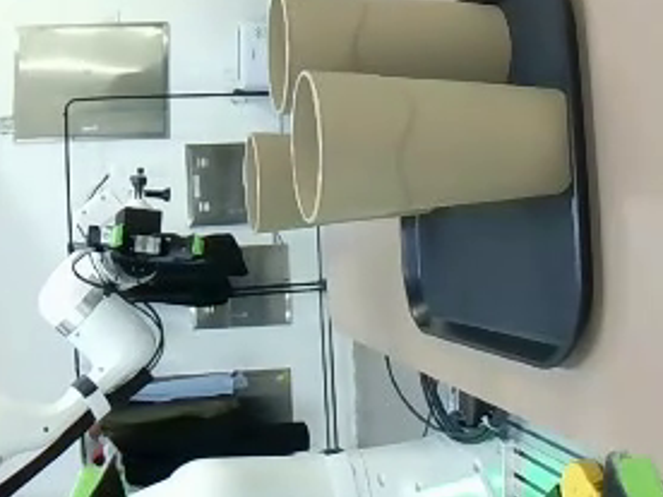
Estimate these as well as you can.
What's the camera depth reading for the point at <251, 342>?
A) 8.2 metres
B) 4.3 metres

B

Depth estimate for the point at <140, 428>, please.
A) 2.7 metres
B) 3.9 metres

B

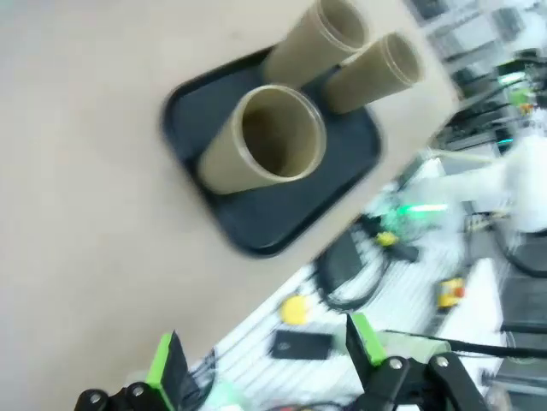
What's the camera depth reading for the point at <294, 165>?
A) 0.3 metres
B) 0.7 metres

A

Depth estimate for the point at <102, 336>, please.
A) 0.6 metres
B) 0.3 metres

B

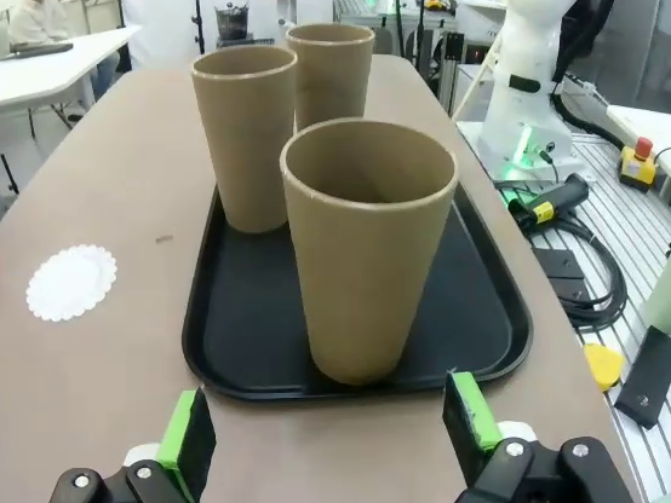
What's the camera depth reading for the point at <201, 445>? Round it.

0.1 metres

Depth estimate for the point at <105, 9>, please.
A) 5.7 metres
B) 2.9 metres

B

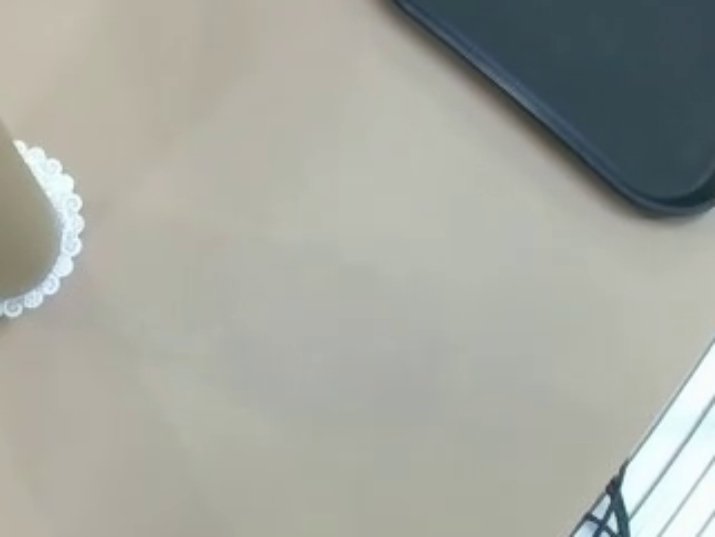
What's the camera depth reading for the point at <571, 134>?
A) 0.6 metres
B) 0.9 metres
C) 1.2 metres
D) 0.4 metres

D

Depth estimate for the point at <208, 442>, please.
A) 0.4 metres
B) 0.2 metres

A

